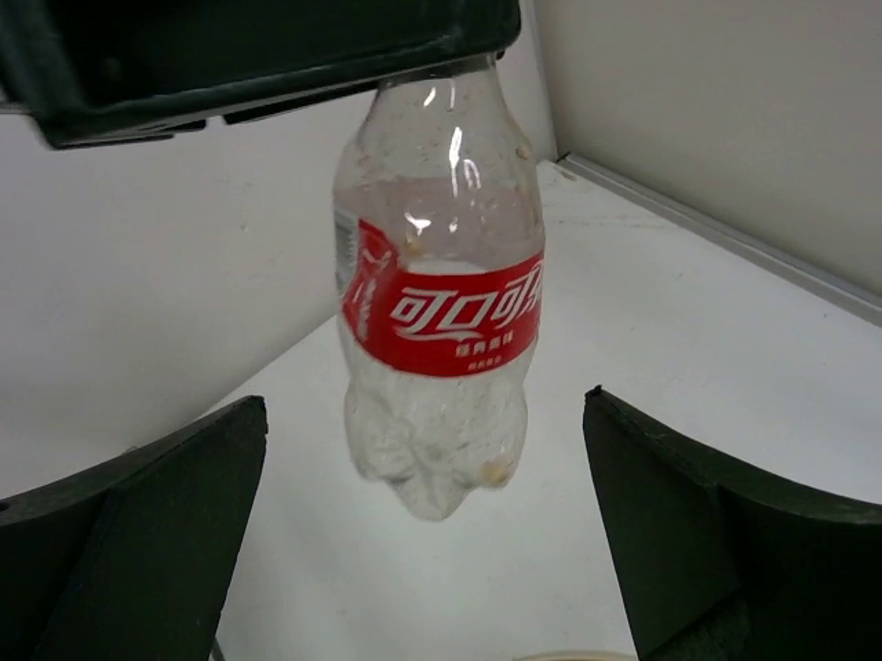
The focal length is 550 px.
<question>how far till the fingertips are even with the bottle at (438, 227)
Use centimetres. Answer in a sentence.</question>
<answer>Depth-wise, along the approach, the bottle at (438, 227) lies in front of the fingers by 2.1 centimetres.</answer>
